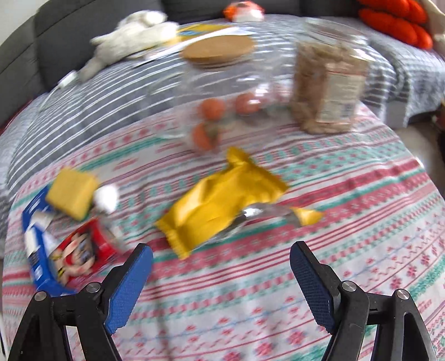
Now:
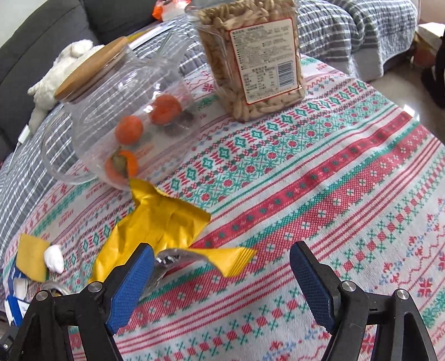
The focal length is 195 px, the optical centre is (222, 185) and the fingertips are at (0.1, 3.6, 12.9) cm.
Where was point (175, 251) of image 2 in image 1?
[265, 205]
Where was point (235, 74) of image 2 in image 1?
[317, 100]
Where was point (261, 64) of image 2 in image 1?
[336, 99]
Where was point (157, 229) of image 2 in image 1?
[242, 190]
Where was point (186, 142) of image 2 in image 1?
[263, 134]
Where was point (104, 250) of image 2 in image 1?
[185, 196]
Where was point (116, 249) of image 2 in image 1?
[199, 199]
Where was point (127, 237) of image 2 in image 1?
[214, 190]
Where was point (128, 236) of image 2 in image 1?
[215, 190]
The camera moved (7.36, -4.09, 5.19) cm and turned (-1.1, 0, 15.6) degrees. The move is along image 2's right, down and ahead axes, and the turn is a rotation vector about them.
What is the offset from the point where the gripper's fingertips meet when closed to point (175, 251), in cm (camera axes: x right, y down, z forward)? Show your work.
Match in image 1: (265, 205)
Lens distortion: small
Without the rotation = (265, 205) rotated by (1.1, 0, -15.6) degrees = (268, 189)
Shift in x = 268 - 175 = 93 px
Pixels from centre = 268 - 222 = 46 px
Depth = (focal length · move right - pixels from centre · move ahead) / shift = (195 · 7.36 - 46 · 5.19) / 93 = (1435.2 - 238.74) / 93 = 1196.46 / 93 = 12.9 cm
Right of the camera ≈ -3.3 cm
Down from the camera ≈ 4.7 cm
From the fingertips = (right, down, depth) - fingertips = (-3.3, 4.7, 12.9) - (0.1, 3.6, 12.9) = (-3.4, 1.1, 0.0) cm
Would closing now pinch that exact spot? maybe
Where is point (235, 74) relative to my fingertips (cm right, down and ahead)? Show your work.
Match in image 1: (317, 100)
Lens distortion: too large to triangulate
Depth by eye ≈ 14.4 cm
Right of the camera ≈ 1.1 cm
Down from the camera ≈ -9.3 cm
From the fingertips = (right, down, depth) - fingertips = (1.1, -9.3, 14.4) - (0.1, 3.6, 12.9) = (1.0, -12.9, 1.5) cm
Would closing now pinch that exact spot? no
